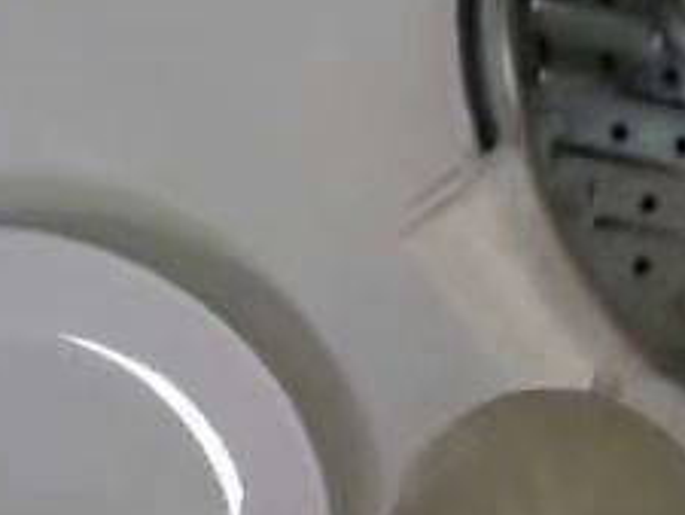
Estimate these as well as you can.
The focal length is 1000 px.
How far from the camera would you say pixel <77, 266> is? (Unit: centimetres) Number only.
48.2
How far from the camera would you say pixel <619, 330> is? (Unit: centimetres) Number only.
29.7
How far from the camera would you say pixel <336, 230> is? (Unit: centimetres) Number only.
49.8
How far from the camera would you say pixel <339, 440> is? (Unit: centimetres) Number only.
51.2
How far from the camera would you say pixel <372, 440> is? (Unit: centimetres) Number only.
51.3
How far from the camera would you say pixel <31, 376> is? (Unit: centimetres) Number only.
50.0
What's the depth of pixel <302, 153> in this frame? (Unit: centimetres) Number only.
49.4
